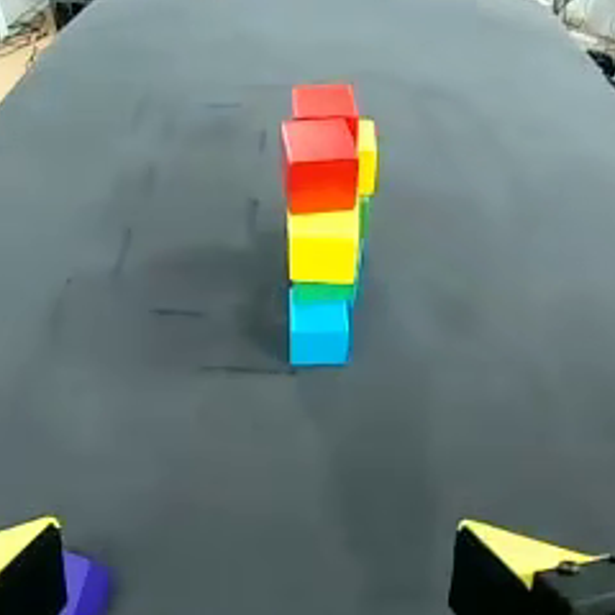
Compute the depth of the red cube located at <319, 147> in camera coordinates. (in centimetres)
21.5
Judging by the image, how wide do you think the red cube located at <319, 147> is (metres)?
0.030
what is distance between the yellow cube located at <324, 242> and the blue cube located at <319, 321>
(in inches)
2.1
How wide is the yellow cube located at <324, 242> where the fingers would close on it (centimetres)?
3.0
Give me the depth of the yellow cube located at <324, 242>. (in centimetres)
23.0
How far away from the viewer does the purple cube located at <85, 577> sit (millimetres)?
204
